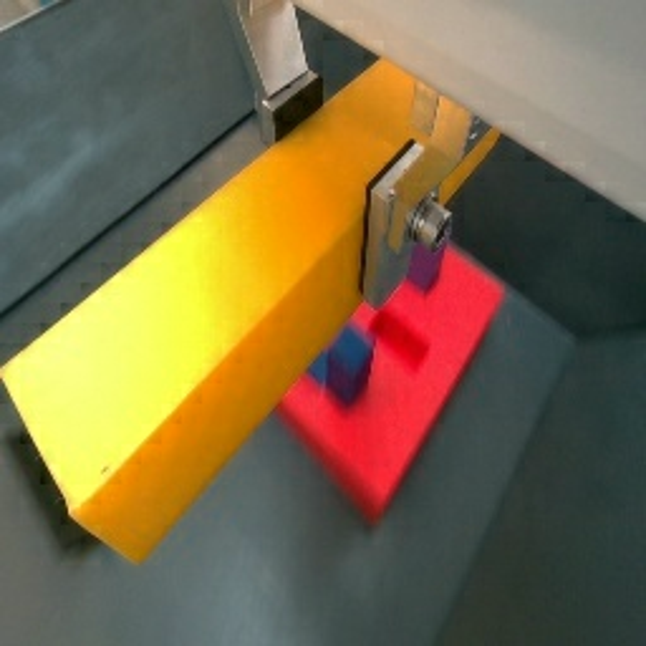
how far away is the spot at (119, 74) from the camera in this shot
536 millimeters.
how far away is the spot at (18, 268) from the camera in this shot
493 millimeters.
how far away is the spot at (16, 546) from the camera in this shot
373 millimeters.
